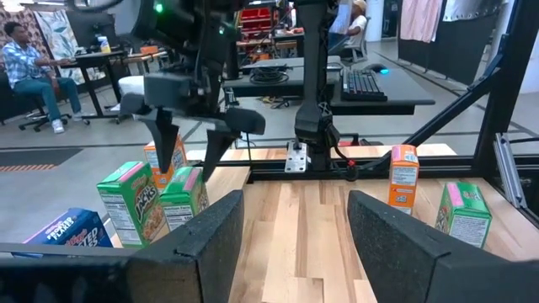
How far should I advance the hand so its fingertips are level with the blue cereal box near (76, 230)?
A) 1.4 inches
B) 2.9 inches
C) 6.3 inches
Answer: C
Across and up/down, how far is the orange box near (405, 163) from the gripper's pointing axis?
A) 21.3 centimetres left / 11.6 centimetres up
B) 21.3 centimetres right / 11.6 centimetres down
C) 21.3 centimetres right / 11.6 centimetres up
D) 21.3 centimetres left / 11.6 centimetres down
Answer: B
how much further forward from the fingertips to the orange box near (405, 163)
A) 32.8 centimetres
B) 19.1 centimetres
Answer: A
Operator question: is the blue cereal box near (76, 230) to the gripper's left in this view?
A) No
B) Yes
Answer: B
